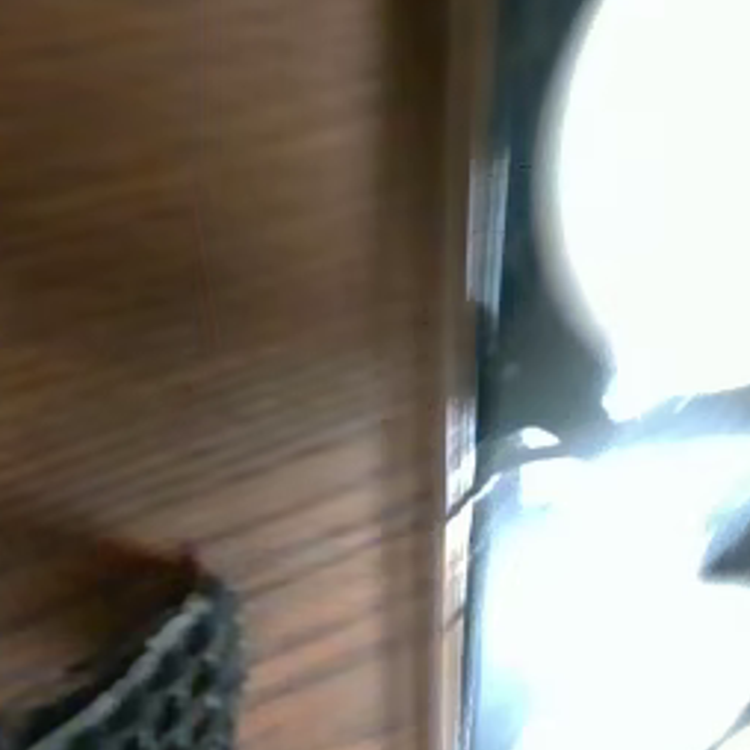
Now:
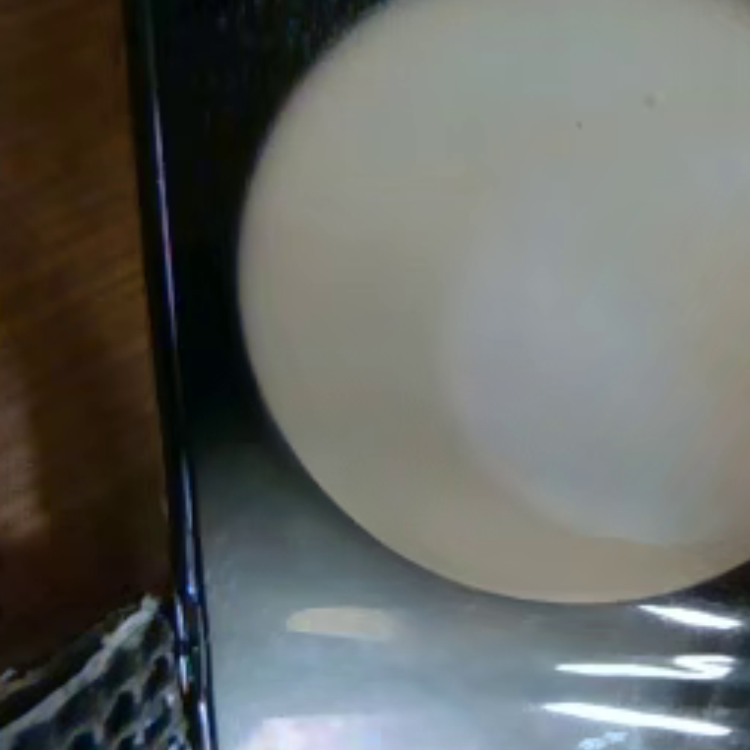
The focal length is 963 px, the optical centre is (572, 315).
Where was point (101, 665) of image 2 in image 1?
on the gripper
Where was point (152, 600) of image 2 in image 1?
on the gripper
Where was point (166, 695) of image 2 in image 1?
on the gripper
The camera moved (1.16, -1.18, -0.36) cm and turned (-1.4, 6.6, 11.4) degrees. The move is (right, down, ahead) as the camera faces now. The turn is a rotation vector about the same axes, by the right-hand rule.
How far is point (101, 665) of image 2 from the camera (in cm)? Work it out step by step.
Match in image 1: it moves with the camera, so can't triangulate
Estimated depth: about 7.9 cm
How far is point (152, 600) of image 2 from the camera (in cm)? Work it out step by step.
Match in image 1: it moves with the camera, so can't triangulate
Estimated depth: about 9.2 cm
